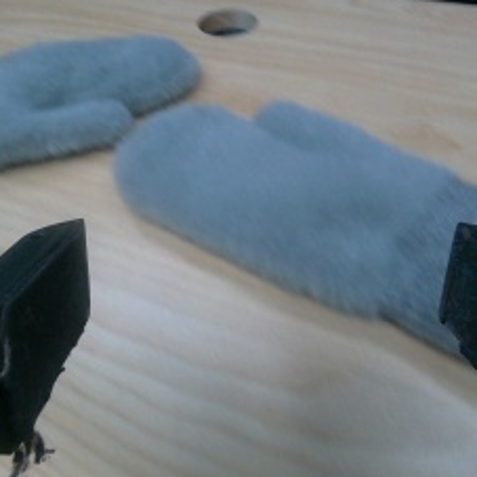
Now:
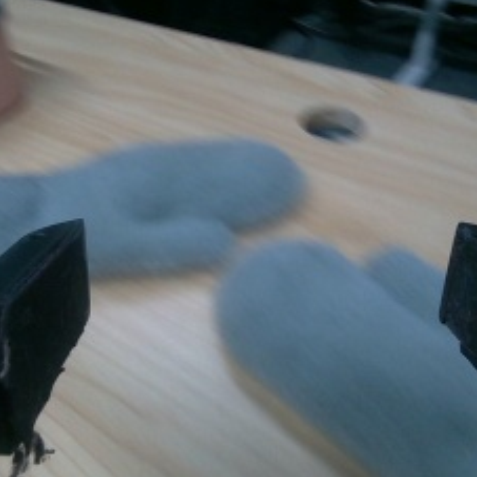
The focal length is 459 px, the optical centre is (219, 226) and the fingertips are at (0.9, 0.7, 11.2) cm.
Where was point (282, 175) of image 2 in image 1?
[176, 60]
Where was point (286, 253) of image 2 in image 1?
[180, 115]
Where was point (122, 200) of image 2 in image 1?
[18, 92]
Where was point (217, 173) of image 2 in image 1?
[112, 62]
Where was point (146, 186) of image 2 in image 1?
[41, 78]
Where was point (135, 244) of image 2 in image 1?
[34, 129]
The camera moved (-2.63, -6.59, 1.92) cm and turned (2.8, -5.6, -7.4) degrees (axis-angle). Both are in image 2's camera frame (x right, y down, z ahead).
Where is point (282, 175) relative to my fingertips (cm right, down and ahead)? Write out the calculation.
Match in image 1: (176, 60)
Lens distortion: small
Without the rotation = (176, 60) rotated by (-2.8, 5.6, 7.4) degrees = (241, 84)
Disparity in y = 84 - 175 = -91 px
Pixels from centre = 84 - 226 = -142 px
Depth = (focal length * move down - pixels from centre * move ahead) / disparity = (459 * (-6.59) - (-142) * 1.92) / (-91) = (-3024.81 - (-272.64)) / (-91) = -2752.17 / (-91) = 30.2 cm
Right of the camera = (x - centre x) * depth / focal length = (282 - 219) * 30.2 / 459 = 4.1 cm
Down from the camera = (y - centre y) * depth / focal length = (175 - 226) * 30.2 / 459 = -3.4 cm
From the fingertips = (right, down, depth) - fingertips = (4.1, -3.4, 30.2) - (0.9, 0.7, 11.2) = (3.2, -4.1, 19.0) cm
Would closing now pinch that exact spot? no
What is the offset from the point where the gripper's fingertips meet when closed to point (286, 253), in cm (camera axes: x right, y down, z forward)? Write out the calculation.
Match in image 1: (180, 115)
Lens distortion: small
Without the rotation = (180, 115) rotated by (-2.8, 5.6, 7.4) degrees = (238, 137)
Disparity in y = 137 - 253 = -116 px
Pixels from centre = 137 - 226 = -89 px
Depth = (focal length * move down - pixels from centre * move ahead) / disparity = (459 * (-6.59) - (-89) * 1.92) / (-116) = (-3024.81 - (-170.88)) / (-116) = -2853.93 / (-116) = 24.6 cm
Right of the camera = (x - centre x) * depth / focal length = (286 - 219) * 24.6 / 459 = 3.6 cm
Down from the camera = (y - centre y) * depth / focal length = (253 - 226) * 24.6 / 459 = 1.4 cm
From the fingertips = (right, down, depth) - fingertips = (3.6, 1.4, 24.6) - (0.9, 0.7, 11.2) = (2.7, 0.7, 13.4) cm
Would closing now pinch that exact spot? no
